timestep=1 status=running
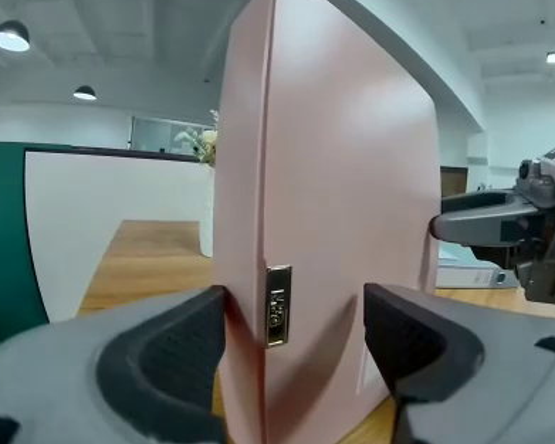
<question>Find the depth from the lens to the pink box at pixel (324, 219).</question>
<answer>The pink box at pixel (324, 219) lies at roughly 0.087 m from the camera.</answer>
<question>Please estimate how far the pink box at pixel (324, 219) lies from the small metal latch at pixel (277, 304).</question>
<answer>The real-world distance between the pink box at pixel (324, 219) and the small metal latch at pixel (277, 304) is approximately 0.038 m.</answer>
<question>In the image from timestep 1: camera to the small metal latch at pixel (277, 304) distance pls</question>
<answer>The small metal latch at pixel (277, 304) sits 0.080 m from the camera.</answer>
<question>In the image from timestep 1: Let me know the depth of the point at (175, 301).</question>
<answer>The camera sees the point at (175, 301) at a depth of 0.070 m.</answer>
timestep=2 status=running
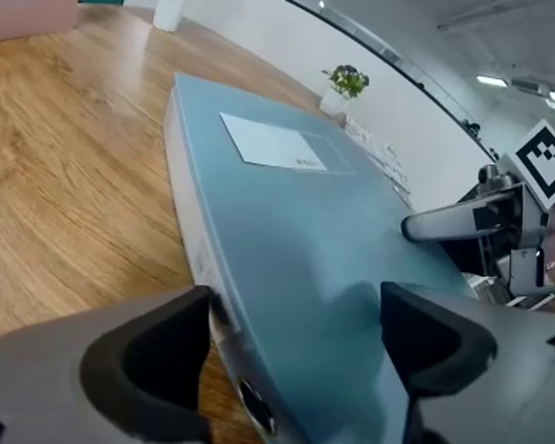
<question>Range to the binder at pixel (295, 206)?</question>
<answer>The estimated depth of the binder at pixel (295, 206) from the camera is 0.131 m.</answer>
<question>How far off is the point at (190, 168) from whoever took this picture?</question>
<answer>The distance from the camera to the point at (190, 168) is 0.116 m.</answer>
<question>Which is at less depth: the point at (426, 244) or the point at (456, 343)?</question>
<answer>The point at (426, 244) and the point at (456, 343) differ in depth, and the closer of them is the point at (456, 343).</answer>
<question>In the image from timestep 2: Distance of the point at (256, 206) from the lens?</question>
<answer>The point at (256, 206) has a depth from the camera of 0.115 m.</answer>
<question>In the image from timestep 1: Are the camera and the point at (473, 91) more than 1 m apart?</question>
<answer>yes</answer>
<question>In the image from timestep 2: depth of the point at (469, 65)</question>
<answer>In camera coordinates, the point at (469, 65) has a depth of 3.125 m.</answer>
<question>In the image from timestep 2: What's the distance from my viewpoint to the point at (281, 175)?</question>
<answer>The image puts the point at (281, 175) at a depth of 0.144 m.</answer>
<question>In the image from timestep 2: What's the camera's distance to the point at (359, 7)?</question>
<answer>The estimated depth of the point at (359, 7) from the camera is 3.250 m.</answer>
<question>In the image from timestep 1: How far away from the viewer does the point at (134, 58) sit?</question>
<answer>The image puts the point at (134, 58) at a depth of 3.809 m.</answer>
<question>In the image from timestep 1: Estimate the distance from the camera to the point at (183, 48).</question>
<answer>The distance from the camera to the point at (183, 48) comes out to 3.587 m.</answer>
